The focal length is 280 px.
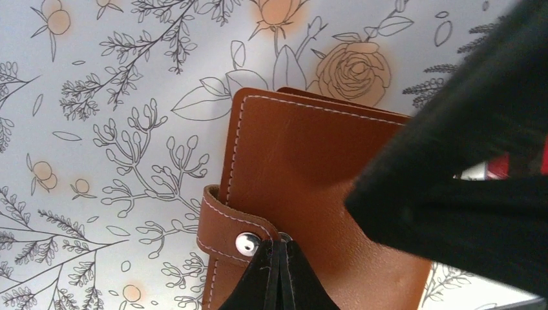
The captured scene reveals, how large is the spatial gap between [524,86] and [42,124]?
161 millimetres

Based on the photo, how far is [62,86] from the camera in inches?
4.71

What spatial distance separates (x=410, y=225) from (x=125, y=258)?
0.12m

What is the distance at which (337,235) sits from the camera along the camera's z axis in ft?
0.32

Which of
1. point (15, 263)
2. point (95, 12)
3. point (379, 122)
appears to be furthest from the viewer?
point (15, 263)

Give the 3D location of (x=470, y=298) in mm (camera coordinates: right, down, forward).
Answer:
(78, 58, 111)

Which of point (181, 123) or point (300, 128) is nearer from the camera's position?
point (300, 128)

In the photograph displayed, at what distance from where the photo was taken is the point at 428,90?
101 mm

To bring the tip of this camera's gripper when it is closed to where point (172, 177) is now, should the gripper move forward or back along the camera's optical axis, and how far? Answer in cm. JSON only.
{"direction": "forward", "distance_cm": 2.4}

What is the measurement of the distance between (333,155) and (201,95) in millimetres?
58

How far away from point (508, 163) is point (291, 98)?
0.274 feet

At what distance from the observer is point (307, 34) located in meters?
0.10

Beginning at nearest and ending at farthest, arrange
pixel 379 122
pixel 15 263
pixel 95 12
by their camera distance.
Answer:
pixel 379 122 → pixel 95 12 → pixel 15 263

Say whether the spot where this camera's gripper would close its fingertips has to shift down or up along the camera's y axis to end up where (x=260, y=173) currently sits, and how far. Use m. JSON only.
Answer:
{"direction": "up", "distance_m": 0.028}

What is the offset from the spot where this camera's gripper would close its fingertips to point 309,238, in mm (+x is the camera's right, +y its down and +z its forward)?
(10, -5, 2)

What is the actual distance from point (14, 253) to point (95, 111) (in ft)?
0.28

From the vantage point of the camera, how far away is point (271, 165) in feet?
0.31

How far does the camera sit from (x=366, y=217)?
6.9cm

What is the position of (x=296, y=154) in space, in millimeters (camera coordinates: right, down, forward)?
(7, 0, 93)

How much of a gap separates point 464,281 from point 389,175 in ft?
0.29

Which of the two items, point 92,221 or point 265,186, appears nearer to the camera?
point 265,186

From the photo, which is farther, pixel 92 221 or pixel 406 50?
pixel 92 221

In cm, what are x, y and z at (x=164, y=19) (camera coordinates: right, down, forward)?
(-4.4, -5.3, 11.0)

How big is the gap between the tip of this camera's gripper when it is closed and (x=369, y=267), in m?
0.03

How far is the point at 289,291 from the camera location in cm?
6.2

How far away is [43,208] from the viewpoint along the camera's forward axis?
0.427 feet

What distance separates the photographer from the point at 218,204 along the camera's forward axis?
0.324ft
